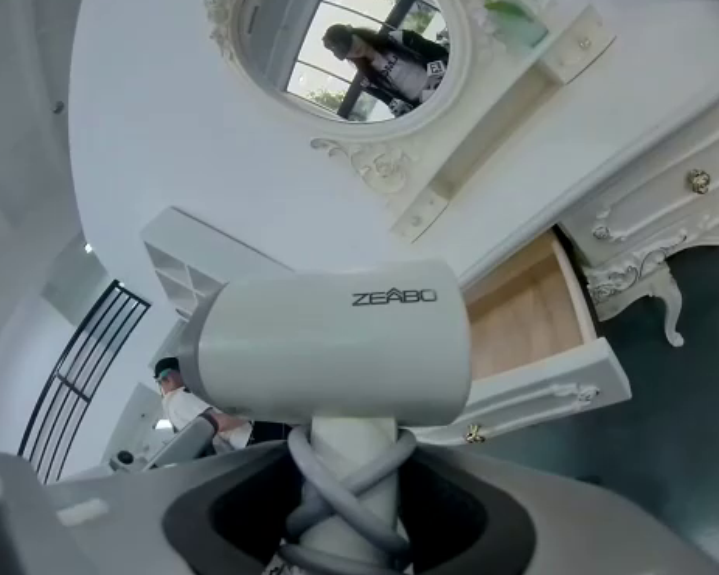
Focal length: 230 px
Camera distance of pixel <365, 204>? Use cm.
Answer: roughly 81.2 cm
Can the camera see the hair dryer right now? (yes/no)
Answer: yes
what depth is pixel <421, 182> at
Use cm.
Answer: roughly 59.3 cm
